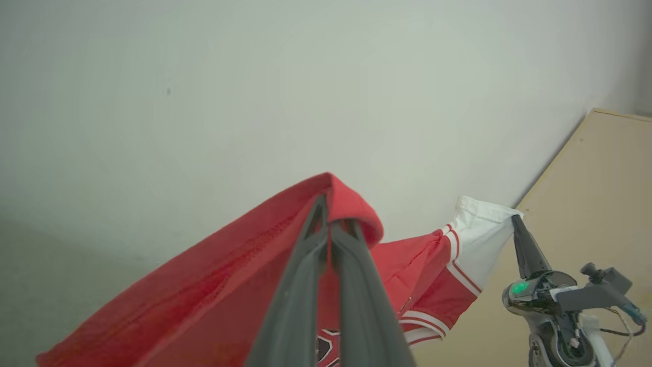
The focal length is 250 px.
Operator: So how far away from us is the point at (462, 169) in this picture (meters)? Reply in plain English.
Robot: The range from the camera to the point at (462, 169) is 0.794 m.
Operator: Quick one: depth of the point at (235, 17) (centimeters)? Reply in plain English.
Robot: Looking through the camera, the point at (235, 17) is about 46.2 cm away.
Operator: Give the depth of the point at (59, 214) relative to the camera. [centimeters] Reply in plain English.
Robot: From where the picture was taken, the point at (59, 214) is about 42.8 cm away.
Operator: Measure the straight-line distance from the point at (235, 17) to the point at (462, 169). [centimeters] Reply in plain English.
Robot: The direct distance between the point at (235, 17) and the point at (462, 169) works out to 75.2 cm.
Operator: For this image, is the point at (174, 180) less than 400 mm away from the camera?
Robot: no
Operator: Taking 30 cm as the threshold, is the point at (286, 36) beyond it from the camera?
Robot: yes
